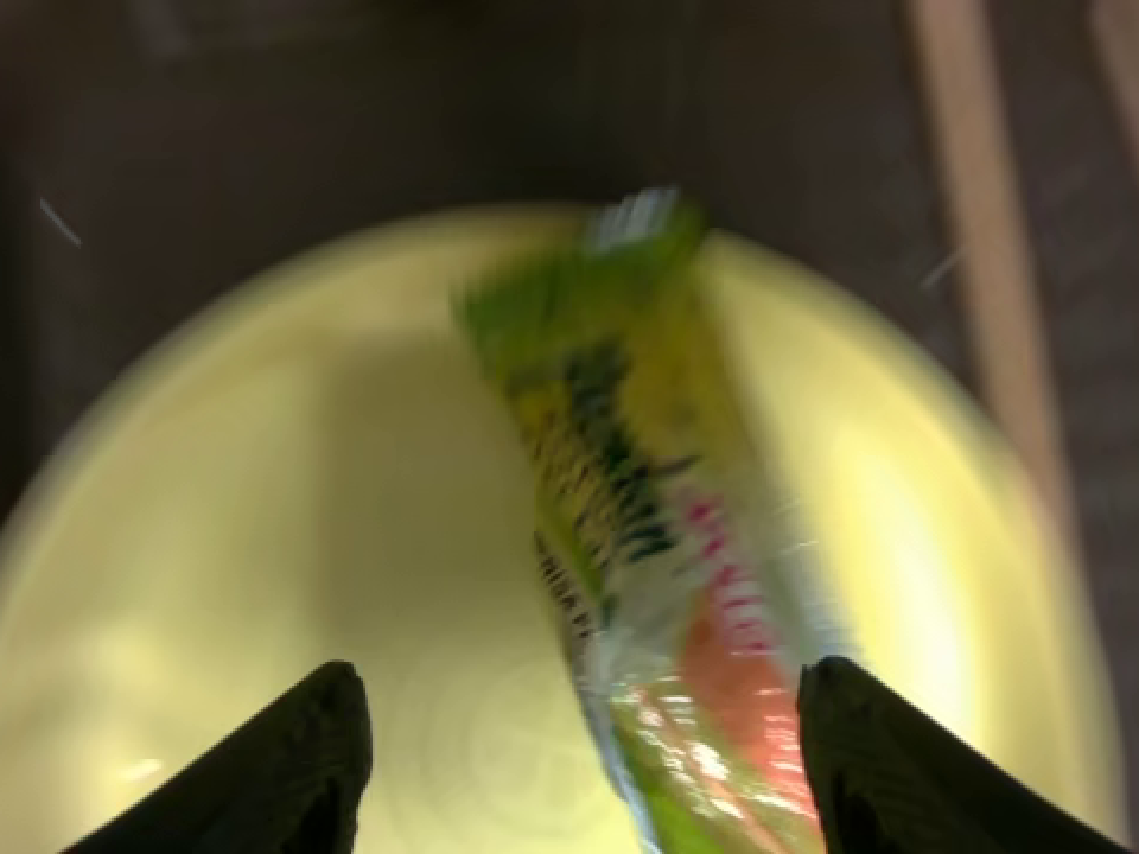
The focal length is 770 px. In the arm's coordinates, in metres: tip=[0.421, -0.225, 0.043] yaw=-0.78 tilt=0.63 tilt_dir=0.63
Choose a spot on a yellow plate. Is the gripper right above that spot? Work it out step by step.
Yellow plate: pixel (269, 525)
Spot straight below the gripper: (546, 659)
Gap right in the picture ≈ -0.047 m
Gap up in the picture ≈ 0.022 m
Picture right, in the arm's axes = (cos(yaw), sin(yaw)) = (cos(-0.78), sin(-0.78)) = (0.711, -0.703)
Picture up, in the arm's axes = (-sin(yaw), cos(yaw)) = (0.703, 0.711)
Move = gap right × picture right + gap up × picture up = -0.047 × (0.711, -0.703) + 0.022 × (0.703, 0.711) = (-0.018, 0.049) m
Target = tip + move = (0.421, -0.225) + (-0.018, 0.049) = (0.403, -0.176) m
Distance to move = √((-0.018)² + 0.049²) = 0.052 m
Lined up (within 0.02 m)? 0.052 ≥ 0.02, so no
